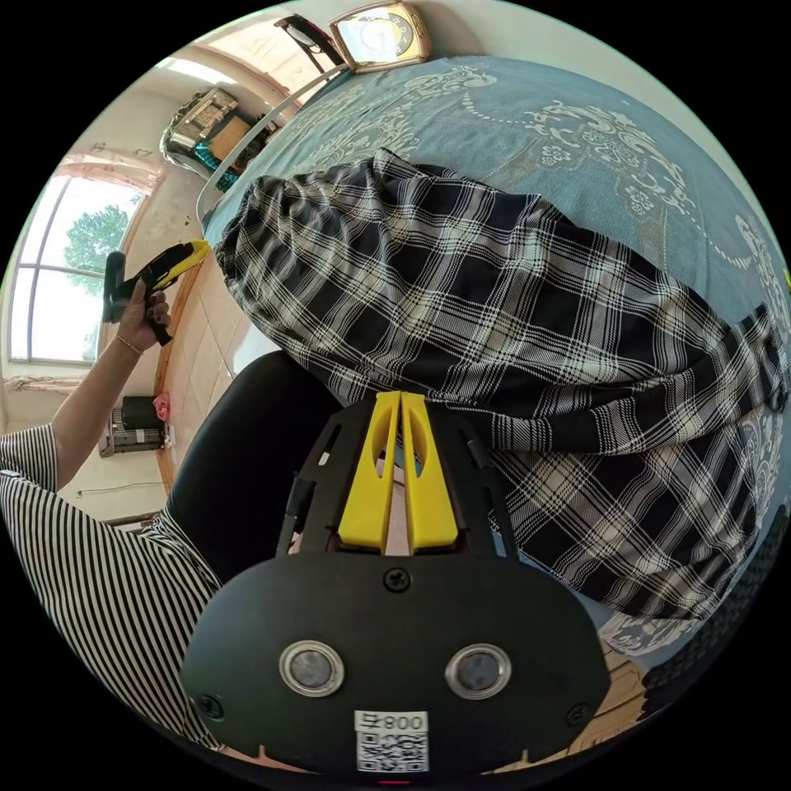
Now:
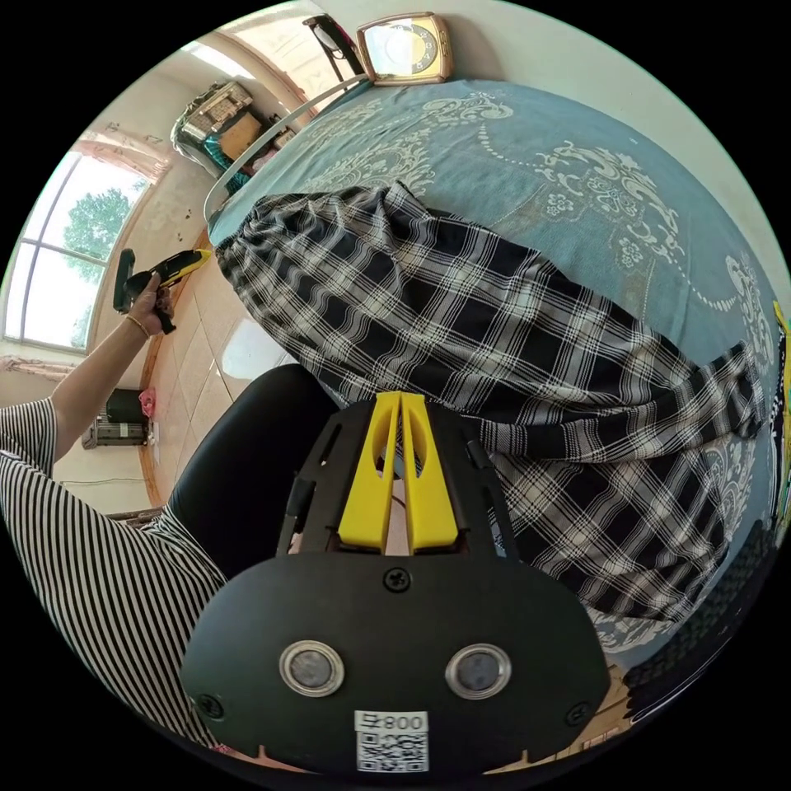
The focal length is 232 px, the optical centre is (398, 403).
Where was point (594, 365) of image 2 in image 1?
[621, 323]
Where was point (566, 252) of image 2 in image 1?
[569, 199]
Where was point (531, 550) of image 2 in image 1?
[554, 549]
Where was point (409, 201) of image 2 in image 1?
[395, 164]
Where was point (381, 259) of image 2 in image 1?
[372, 229]
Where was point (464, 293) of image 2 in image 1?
[461, 251]
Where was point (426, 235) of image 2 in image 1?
[417, 193]
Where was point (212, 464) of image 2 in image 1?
[206, 460]
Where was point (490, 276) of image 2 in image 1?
[489, 231]
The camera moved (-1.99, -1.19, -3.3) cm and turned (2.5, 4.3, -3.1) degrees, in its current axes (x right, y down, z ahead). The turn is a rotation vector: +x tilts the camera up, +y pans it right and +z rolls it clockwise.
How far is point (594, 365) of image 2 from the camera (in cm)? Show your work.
In image 1: (621, 323)
Lens distortion: too large to triangulate
Estimated depth ≈ 18.6 cm
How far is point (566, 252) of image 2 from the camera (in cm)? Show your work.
In image 1: (569, 199)
Lens distortion: too large to triangulate
Estimated depth ≈ 20.0 cm
